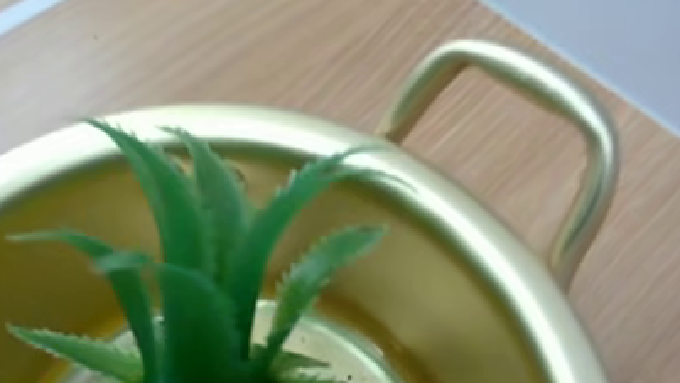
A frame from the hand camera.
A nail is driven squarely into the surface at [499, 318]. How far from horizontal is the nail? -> 4 deg
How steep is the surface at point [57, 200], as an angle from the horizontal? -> 56 deg
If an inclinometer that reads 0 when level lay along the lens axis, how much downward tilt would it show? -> 56 deg
